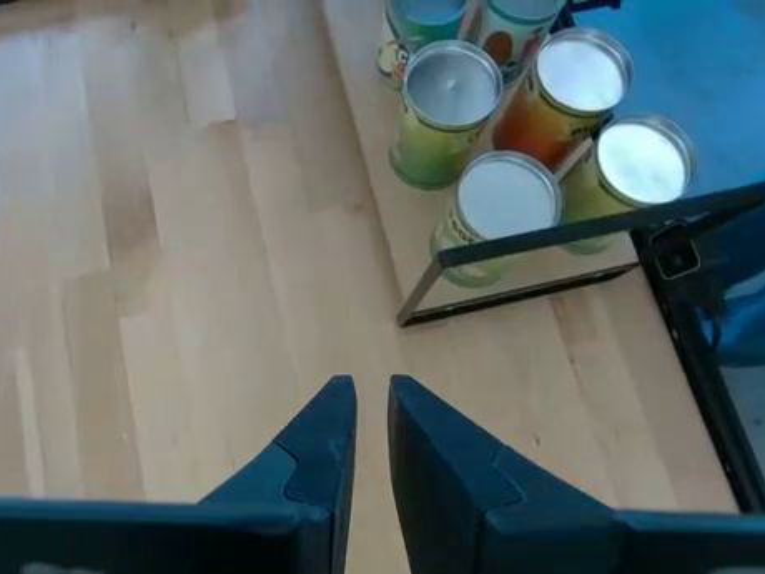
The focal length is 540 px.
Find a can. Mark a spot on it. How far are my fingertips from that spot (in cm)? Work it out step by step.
Where the fingertips would meet: at (369, 399), depth: about 11.0 cm
Can: at (453, 80), depth: about 37.4 cm
Ahead = object depth - fingertip depth = 37.4 - 11.0 = 26.4 cm
Right of the fingertips: about 8.3 cm
Down from the fingertips: about -17.5 cm
Distance = sqrt(ahead^2 + right^2 + down^2) = sqrt(26.4^2 + 8.3^2 + (-17.5)^2) = 32.7 cm
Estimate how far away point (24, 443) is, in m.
0.447
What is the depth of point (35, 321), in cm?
47.3
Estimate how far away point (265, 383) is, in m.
0.461
